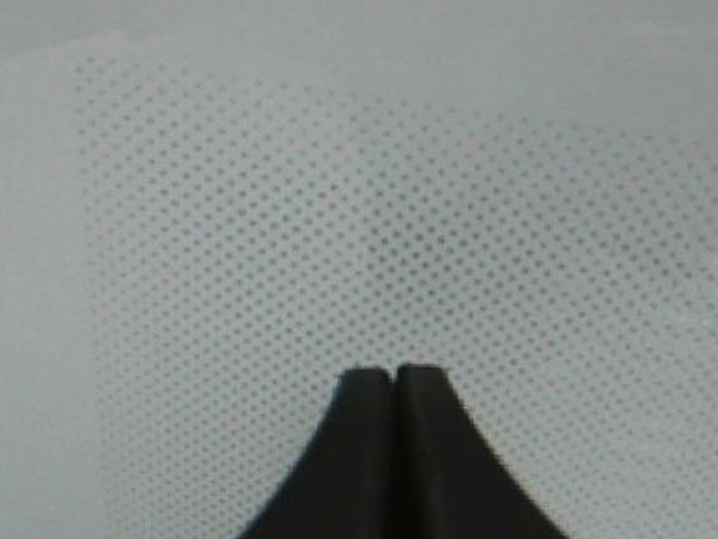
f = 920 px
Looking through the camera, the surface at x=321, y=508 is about 0.086 m away.
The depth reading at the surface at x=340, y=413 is 0.104 m.
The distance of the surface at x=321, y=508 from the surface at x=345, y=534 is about 0.005 m.
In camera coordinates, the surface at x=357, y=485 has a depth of 0.089 m.
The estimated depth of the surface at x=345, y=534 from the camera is 0.081 m.
